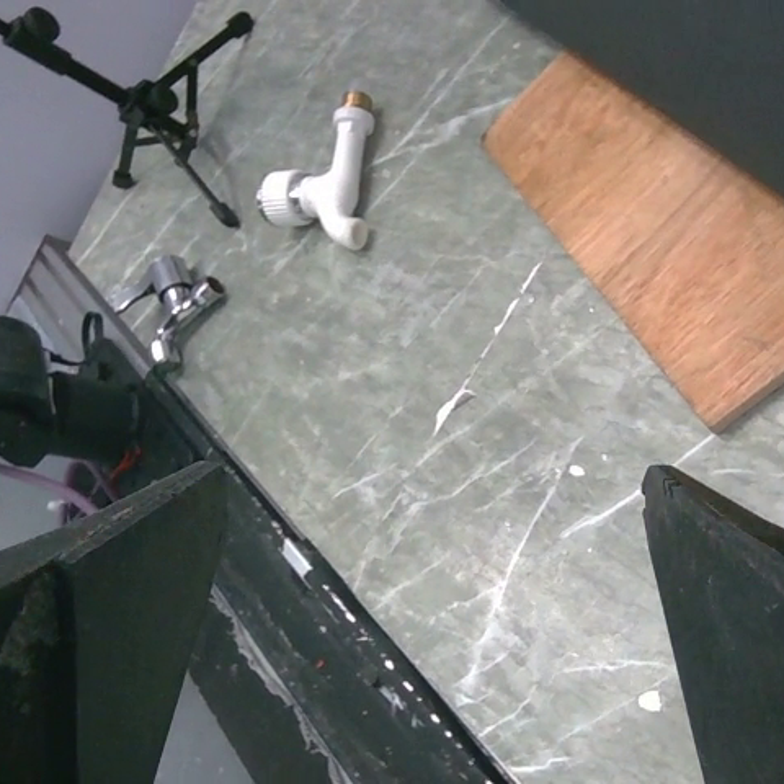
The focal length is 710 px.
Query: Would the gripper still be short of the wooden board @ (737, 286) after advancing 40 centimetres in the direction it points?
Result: no
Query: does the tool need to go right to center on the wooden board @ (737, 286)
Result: yes
